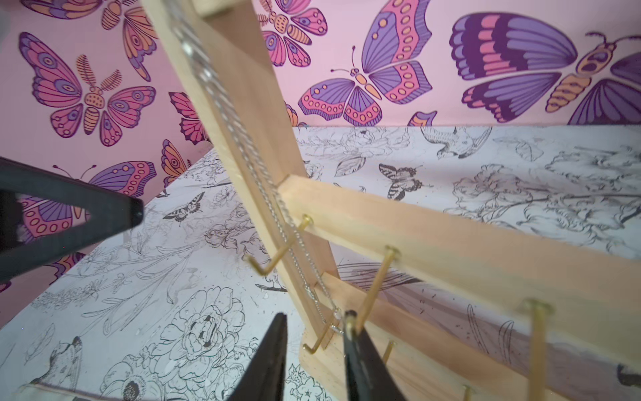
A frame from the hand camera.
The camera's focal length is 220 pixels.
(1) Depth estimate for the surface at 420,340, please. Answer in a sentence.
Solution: The surface at 420,340 appears at a camera distance of 12.8 cm.
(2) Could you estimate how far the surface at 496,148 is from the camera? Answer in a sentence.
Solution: Judging by eye, the surface at 496,148 is 34.5 cm from the camera.
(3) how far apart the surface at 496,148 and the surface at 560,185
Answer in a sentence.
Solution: A straight line from the surface at 496,148 to the surface at 560,185 would be 9.3 cm long.
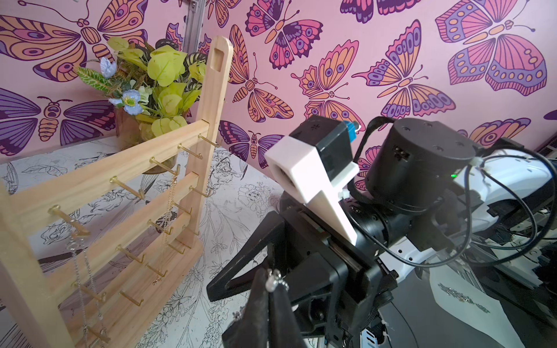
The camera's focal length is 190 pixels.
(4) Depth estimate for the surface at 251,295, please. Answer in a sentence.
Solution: The surface at 251,295 appears at a camera distance of 7.6 cm.
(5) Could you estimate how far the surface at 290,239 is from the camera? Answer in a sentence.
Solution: Judging by eye, the surface at 290,239 is 17.0 cm from the camera.
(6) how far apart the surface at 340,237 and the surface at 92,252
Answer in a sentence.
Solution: A straight line from the surface at 340,237 to the surface at 92,252 would be 22.8 cm long.
